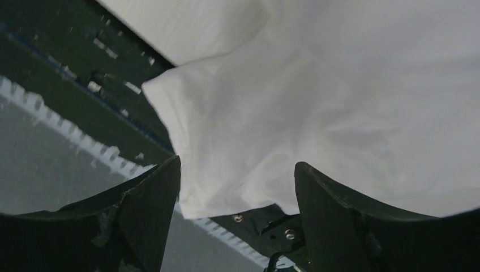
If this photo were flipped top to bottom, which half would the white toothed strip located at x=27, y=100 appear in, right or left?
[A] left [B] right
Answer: [A]
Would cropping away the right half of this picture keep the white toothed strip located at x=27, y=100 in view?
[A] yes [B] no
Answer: [A]
